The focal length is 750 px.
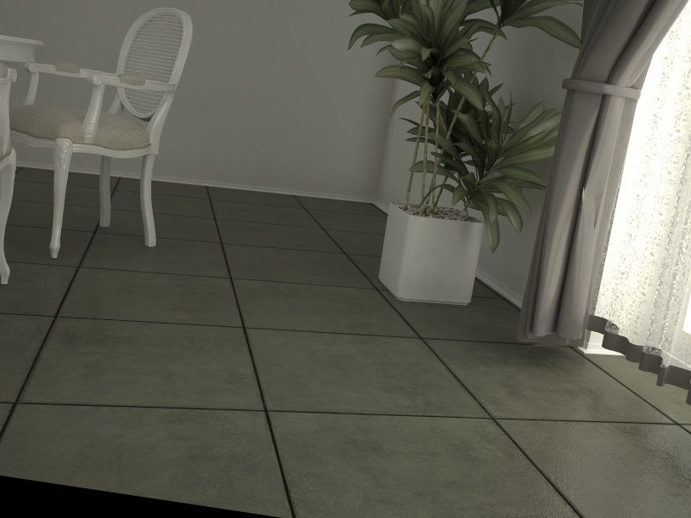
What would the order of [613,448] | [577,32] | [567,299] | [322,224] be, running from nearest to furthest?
[613,448], [567,299], [577,32], [322,224]

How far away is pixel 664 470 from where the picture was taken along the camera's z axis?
1.89 metres

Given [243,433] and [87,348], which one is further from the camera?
[87,348]

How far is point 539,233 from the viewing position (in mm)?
2453

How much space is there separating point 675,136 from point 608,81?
0.26 metres

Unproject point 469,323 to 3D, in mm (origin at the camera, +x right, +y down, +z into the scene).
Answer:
(474, 247, 2885)

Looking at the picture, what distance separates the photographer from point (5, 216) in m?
2.49

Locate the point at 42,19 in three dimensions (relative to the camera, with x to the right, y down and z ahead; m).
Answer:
(-1.97, -1.55, 4.78)

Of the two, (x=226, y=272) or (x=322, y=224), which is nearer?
(x=226, y=272)

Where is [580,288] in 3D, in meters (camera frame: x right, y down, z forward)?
(0.76, 0.09, 2.44)

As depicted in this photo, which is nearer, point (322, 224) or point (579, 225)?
point (579, 225)

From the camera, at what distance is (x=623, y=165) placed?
8.12 feet

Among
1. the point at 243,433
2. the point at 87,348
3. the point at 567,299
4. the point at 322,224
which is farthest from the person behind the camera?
the point at 322,224

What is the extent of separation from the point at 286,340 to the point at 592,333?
113 cm

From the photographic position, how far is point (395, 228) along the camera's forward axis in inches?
124

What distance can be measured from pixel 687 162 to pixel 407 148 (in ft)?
9.46

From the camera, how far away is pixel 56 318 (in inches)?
91.5

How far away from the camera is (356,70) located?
5.31 meters

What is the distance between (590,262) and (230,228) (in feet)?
6.82

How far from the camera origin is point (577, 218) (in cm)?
242

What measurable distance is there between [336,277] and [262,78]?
2.38 m

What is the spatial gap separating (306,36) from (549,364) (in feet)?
11.1

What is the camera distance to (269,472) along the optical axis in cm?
162
